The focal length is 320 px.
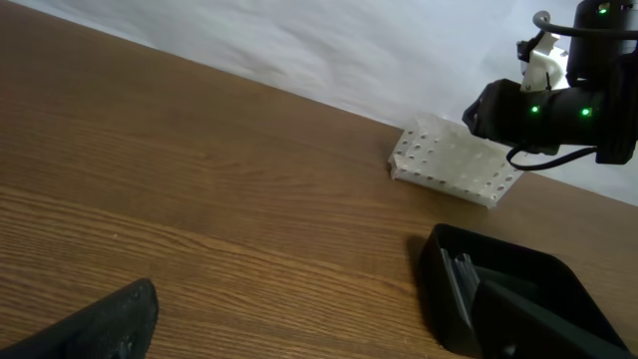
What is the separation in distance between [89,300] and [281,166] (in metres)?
0.252

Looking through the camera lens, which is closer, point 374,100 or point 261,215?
point 261,215

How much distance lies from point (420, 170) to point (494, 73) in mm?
261

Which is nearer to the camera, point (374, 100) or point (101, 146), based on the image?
point (101, 146)

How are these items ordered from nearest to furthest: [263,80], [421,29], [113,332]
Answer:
[113,332] < [421,29] < [263,80]

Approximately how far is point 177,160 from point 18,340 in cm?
21.1

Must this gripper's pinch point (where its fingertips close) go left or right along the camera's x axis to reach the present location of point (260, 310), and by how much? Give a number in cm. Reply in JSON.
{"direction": "left", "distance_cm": 4.2}

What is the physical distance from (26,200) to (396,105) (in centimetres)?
55.9

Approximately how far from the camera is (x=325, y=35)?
0.551 metres

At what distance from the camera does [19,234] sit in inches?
9.66

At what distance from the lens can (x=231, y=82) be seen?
1.854 ft

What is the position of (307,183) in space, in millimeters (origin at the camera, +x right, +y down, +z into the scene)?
(-7, 5, 411)

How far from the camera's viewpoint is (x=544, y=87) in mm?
353

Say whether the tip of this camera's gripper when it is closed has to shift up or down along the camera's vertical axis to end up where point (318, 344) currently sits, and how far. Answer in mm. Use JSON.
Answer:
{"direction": "down", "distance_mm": 95}

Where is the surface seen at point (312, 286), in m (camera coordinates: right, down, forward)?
(0.000, 0.097, 0.295)

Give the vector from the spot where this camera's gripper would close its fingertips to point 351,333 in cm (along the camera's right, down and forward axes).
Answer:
(3.2, 9.4, 17.5)

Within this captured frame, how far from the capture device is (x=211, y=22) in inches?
21.48

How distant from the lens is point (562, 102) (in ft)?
0.999

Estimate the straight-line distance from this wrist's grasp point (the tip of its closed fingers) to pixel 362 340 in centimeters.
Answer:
20.3

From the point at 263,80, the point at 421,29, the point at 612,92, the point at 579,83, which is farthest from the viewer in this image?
the point at 263,80

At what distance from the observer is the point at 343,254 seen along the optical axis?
0.338 meters

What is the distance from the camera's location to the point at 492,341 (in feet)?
0.273

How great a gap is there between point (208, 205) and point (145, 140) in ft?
0.409

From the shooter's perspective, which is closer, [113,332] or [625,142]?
[113,332]

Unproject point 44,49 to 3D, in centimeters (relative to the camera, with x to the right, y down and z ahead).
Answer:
(-38.0, -18.5, 45.3)

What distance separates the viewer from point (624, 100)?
261mm

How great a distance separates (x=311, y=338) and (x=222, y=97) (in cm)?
39.1
